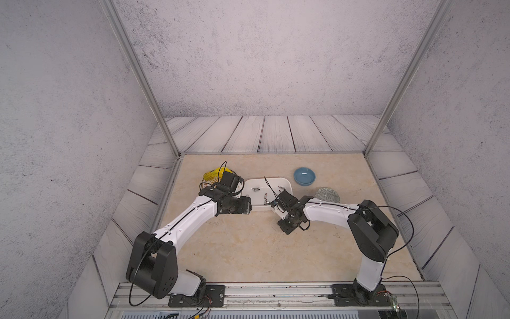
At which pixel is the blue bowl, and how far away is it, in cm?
(305, 177), 109.2 cm
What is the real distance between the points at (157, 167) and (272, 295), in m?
0.818
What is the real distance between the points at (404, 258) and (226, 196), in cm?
79.8
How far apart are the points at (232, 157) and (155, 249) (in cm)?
80.5
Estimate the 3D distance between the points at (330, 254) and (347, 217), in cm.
40.9
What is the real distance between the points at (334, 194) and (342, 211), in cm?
46.7
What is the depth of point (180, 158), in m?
1.252
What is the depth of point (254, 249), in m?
0.857
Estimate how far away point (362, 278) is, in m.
0.621
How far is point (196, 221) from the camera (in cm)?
51.6
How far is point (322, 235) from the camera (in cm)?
90.1
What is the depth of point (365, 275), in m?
0.602
